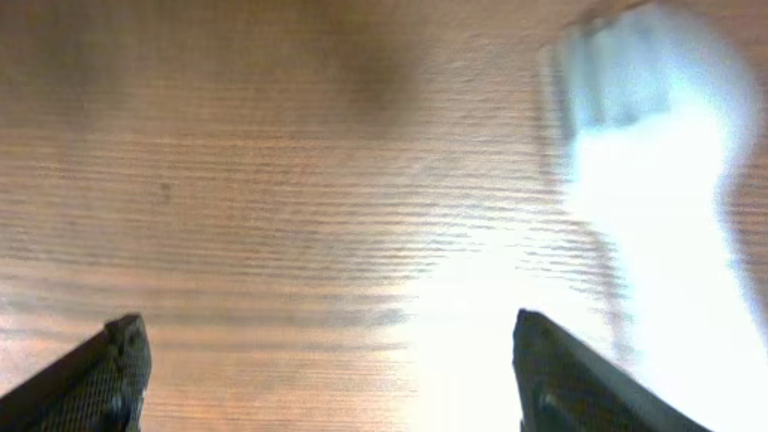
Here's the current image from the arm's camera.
Fingertips to the white fork: how far? Roughly is fine.
11 centimetres

